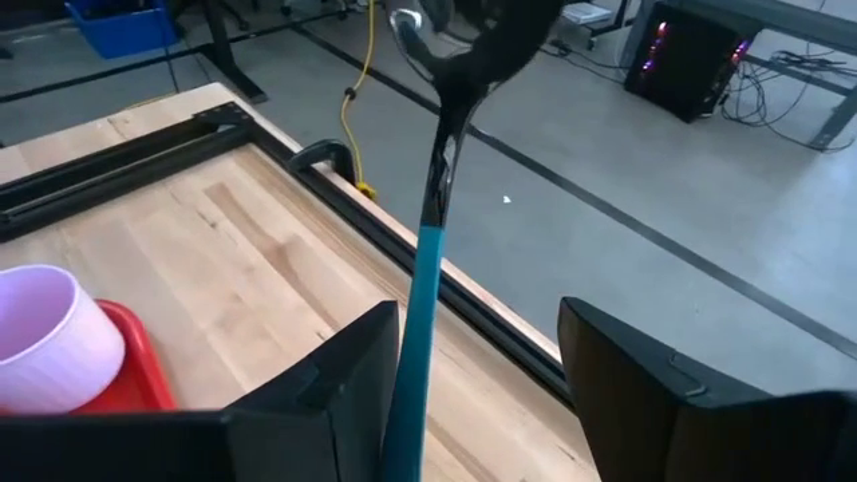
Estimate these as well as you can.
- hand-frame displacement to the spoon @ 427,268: 1.2 centimeters left, then 1.4 centimeters up, then 0.2 centimeters back
